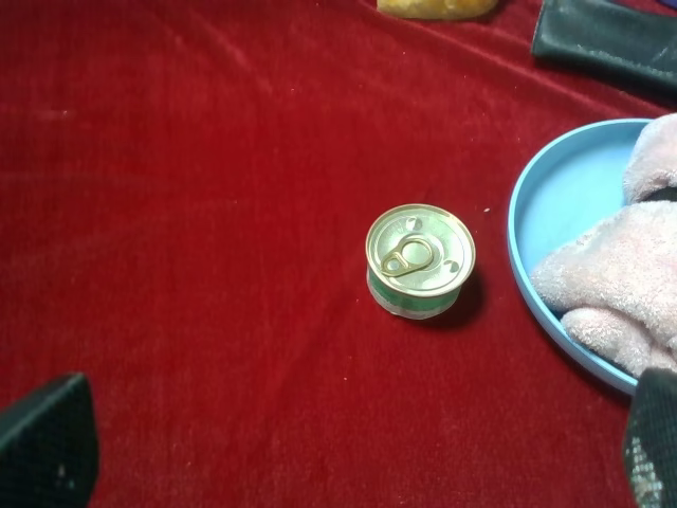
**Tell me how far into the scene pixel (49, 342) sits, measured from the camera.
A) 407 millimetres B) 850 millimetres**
A) 407 millimetres

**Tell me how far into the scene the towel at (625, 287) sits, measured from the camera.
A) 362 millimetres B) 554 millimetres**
A) 362 millimetres

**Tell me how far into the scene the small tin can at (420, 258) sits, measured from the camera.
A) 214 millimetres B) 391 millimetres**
B) 391 millimetres

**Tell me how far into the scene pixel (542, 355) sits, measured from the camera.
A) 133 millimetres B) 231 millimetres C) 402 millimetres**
C) 402 millimetres

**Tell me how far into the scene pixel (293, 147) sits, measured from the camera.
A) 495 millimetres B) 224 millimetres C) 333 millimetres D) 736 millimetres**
A) 495 millimetres

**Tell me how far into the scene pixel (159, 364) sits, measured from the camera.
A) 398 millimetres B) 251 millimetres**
A) 398 millimetres

